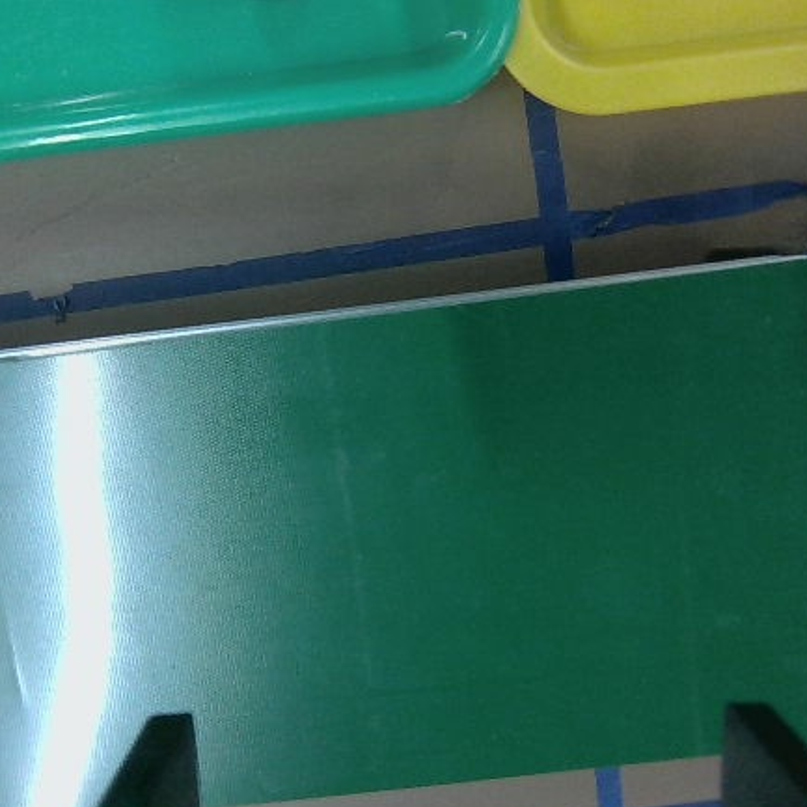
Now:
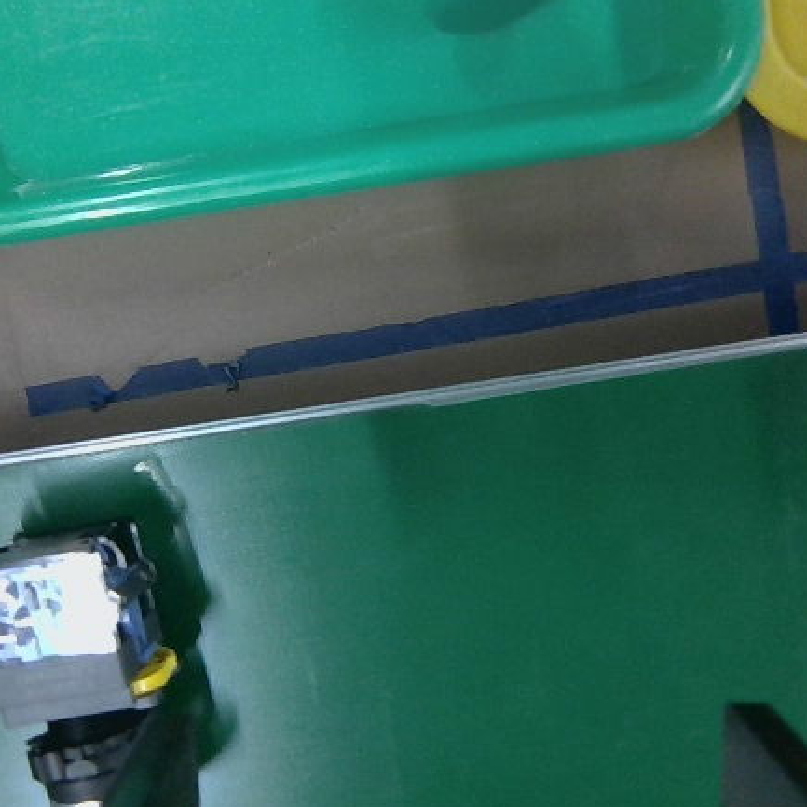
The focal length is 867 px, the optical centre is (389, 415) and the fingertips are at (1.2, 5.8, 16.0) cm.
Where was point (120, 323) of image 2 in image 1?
out of view
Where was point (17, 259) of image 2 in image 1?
out of view
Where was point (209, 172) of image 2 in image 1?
[35, 120]
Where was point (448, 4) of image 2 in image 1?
out of view
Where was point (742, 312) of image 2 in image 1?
[524, 264]
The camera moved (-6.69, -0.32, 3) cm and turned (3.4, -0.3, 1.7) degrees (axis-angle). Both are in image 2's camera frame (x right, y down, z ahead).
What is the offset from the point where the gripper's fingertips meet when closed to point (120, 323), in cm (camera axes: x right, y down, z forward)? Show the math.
Same point in image 1: out of view, so can't triangulate
Depth by eye ~ 28.4 cm
Right of the camera = (x - centre x) * depth / focal length = (120 - 389) * 28.4 / 867 = -8.8 cm
Down from the camera = (y - centre y) * depth / focal length = (323 - 415) * 28.4 / 867 = -3.0 cm
Offset = (right, down, depth) - fingertips = (-8.8, -3.0, 28.4) - (1.2, 5.8, 16.0) = (-10.0, -8.8, 12.4) cm
Is that point where the fingertips would close? no
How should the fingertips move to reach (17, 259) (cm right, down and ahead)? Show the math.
Same point in image 1: out of view, so can't triangulate
Depth by eye ~ 28.2 cm
Right of the camera = (x - centre x) * depth / focal length = (17 - 389) * 28.2 / 867 = -12.1 cm
Down from the camera = (y - centre y) * depth / focal length = (259 - 415) * 28.2 / 867 = -5.1 cm
Offset = (right, down, depth) - fingertips = (-12.1, -5.1, 28.2) - (1.2, 5.8, 16.0) = (-13.3, -10.9, 12.2) cm
Is that point where the fingertips would close? no
